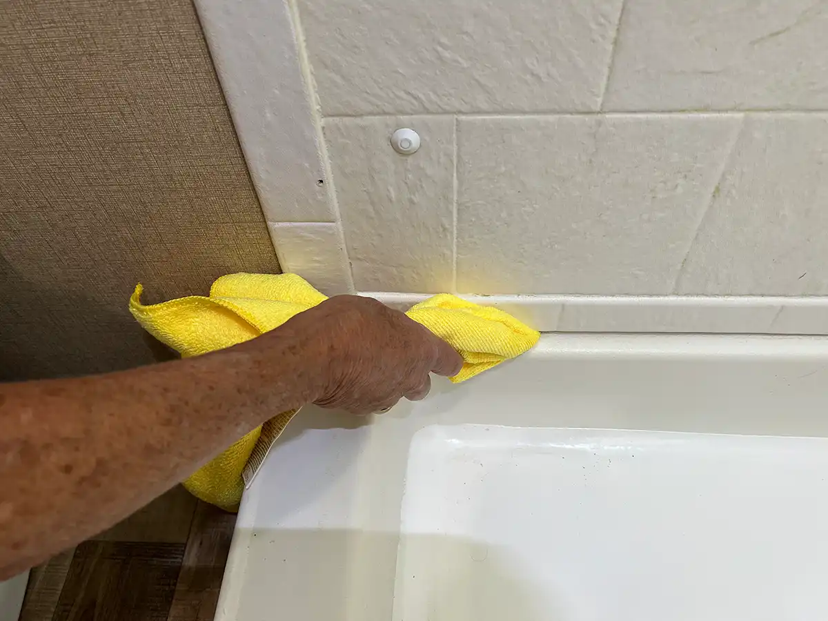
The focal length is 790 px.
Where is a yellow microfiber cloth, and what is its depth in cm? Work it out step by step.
Position in the image: (281, 303)
Edges: (159, 339), (537, 332)
Span in pixels = √((537 − 159)² + (339 − 332)²) = 378 px
Actual span ≈ 27.0 cm
Distance = focal length × actual span / span in pixels = 790 × 27.0 / 378 = 56.4 cm
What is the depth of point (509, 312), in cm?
61.9
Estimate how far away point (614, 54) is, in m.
0.455
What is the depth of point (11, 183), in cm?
50.9
